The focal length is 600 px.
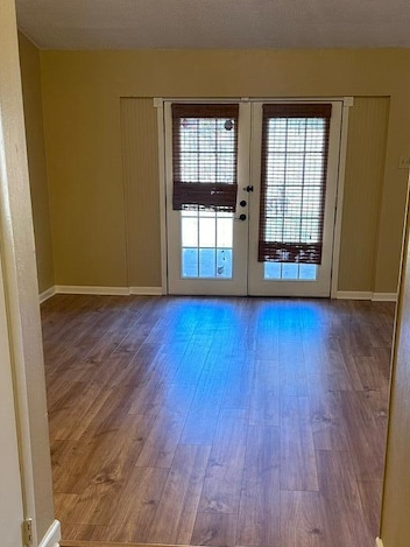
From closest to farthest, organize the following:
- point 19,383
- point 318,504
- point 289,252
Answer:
1. point 19,383
2. point 318,504
3. point 289,252

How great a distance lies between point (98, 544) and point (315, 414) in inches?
67.0

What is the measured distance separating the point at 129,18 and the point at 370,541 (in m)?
4.80

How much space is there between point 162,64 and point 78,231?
6.33 ft

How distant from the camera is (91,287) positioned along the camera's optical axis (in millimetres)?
6919

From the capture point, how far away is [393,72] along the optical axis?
6218mm

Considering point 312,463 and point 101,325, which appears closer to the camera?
point 312,463

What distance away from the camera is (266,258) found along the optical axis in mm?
6618

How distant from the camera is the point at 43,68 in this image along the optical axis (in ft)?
21.6

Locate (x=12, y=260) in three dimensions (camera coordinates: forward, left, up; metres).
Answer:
(1.85, 0.58, 0.03)

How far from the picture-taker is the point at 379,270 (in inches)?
257

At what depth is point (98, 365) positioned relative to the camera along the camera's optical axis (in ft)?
14.6

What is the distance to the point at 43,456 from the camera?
6.92ft

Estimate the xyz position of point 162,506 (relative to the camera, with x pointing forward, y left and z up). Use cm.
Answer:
(251, 18, -101)

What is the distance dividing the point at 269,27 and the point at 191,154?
145 centimetres

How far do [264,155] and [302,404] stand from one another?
3.41 m

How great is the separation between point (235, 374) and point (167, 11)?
316cm

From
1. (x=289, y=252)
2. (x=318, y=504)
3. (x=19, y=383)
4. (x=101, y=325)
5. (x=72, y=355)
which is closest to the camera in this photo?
(x=19, y=383)

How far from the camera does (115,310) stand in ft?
20.1

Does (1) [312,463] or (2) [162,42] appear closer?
(1) [312,463]

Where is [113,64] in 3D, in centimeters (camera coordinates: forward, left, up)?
(651, 93, 209)

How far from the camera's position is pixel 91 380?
13.5 ft

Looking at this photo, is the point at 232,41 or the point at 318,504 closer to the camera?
the point at 318,504
